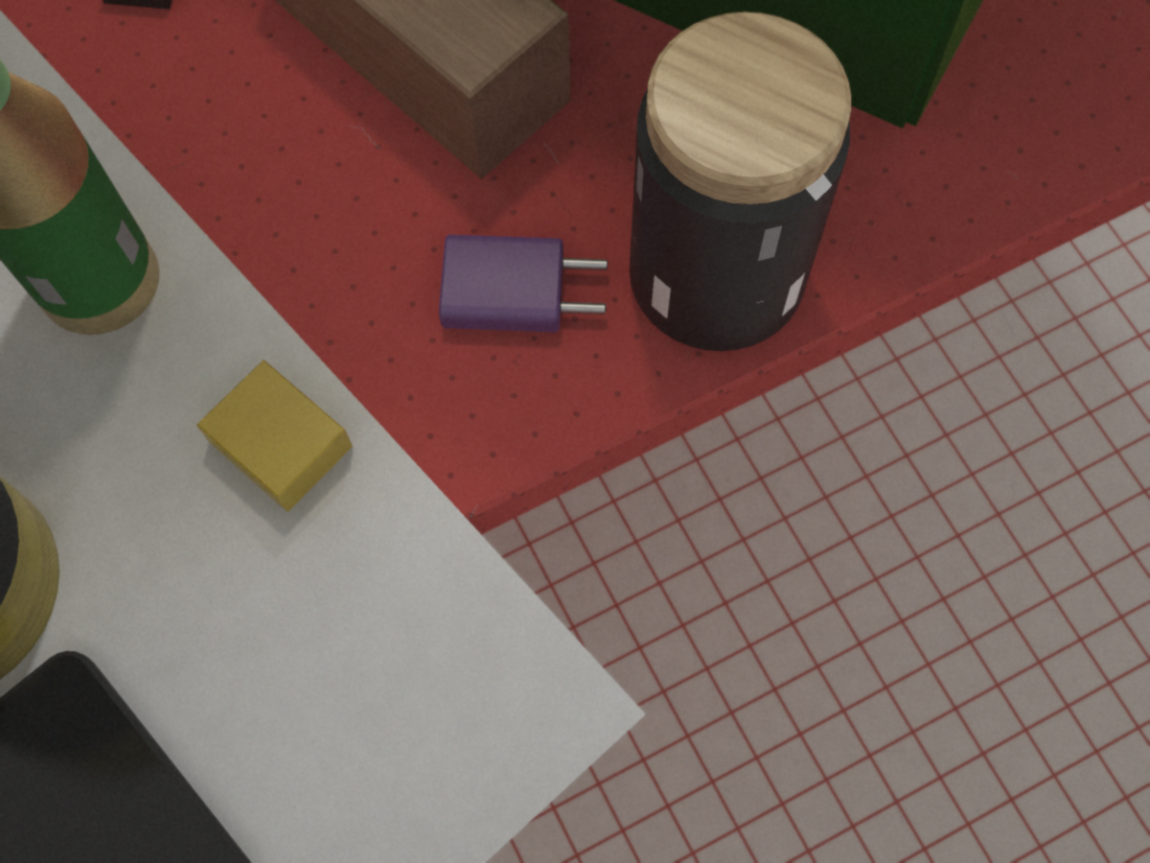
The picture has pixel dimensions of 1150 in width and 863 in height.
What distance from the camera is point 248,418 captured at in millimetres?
524

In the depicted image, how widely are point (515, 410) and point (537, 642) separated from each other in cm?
9.0

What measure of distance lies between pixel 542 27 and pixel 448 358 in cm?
13.0

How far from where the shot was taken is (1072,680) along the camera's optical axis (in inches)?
47.13

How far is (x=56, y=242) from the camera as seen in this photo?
491 mm

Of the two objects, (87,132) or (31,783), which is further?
(87,132)

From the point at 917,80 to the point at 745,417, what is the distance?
2.425 feet

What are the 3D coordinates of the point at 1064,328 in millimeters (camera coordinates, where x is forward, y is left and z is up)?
(1311, -450, 95)

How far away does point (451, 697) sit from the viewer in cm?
50.6

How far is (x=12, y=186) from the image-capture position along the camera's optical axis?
460 millimetres

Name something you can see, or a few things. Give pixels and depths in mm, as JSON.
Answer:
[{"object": "block", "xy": [275, 435], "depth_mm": 521}, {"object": "charger", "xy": [508, 283], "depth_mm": 547}]

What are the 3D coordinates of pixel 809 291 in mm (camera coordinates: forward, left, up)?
(561, -92, 55)

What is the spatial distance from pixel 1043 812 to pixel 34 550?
913 mm

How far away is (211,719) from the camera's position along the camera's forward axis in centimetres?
50.4

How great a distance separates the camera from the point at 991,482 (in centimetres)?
125.9

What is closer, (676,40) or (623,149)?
(676,40)

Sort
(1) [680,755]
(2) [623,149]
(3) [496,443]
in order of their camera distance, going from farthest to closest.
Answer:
1. (1) [680,755]
2. (2) [623,149]
3. (3) [496,443]

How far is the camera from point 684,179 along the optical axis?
1.463ft
